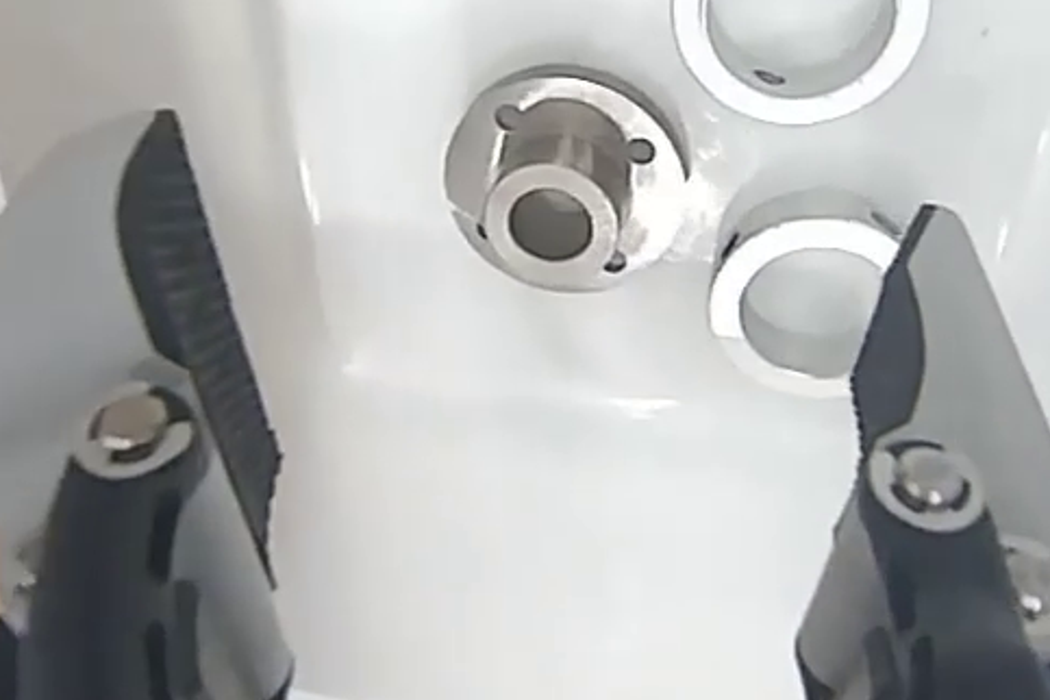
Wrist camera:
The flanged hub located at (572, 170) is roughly 5.6 centimeters across.
